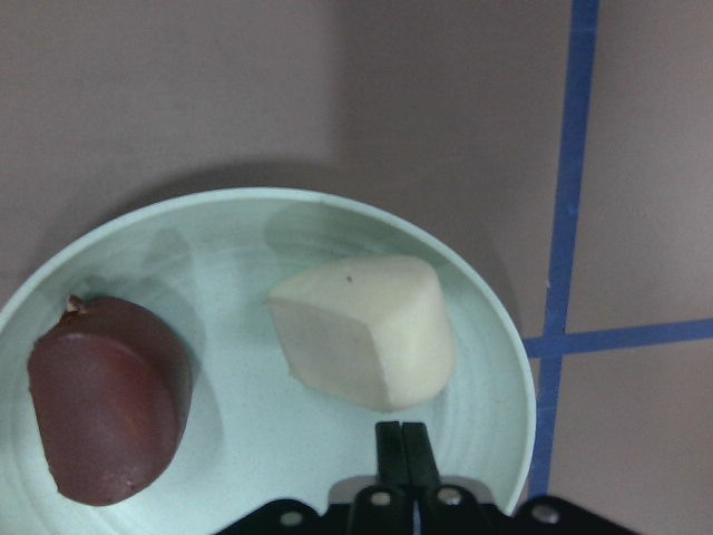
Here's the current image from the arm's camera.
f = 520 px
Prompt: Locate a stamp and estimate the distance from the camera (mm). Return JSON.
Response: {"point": null, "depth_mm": null}

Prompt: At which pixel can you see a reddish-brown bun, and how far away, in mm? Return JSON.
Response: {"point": [106, 414], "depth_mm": 152}

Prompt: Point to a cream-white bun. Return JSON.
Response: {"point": [361, 334]}

